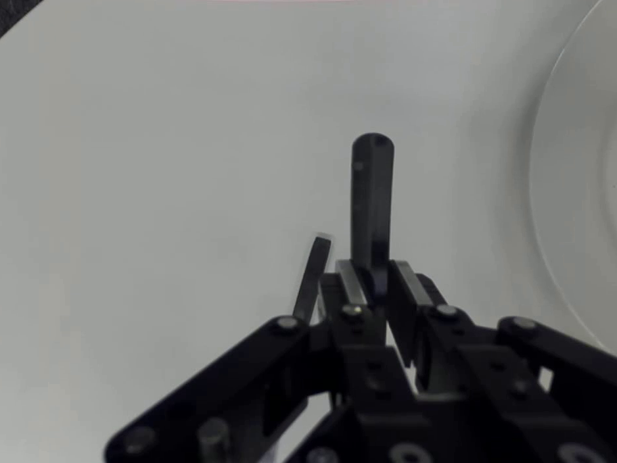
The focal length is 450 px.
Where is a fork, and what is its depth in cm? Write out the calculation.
Pixel: (372, 191)
Edges: (367, 271), (373, 133)
Apparent size = sqrt((373 - 367)^2 + (271 - 133)^2) = 138 px
True size: about 5.1 cm
Depth = focal length * true size / apparent size = 450 * 5.1 / 138 = 16.6 cm
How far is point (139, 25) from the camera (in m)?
0.278
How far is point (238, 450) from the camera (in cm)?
9.6
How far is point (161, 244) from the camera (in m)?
0.280
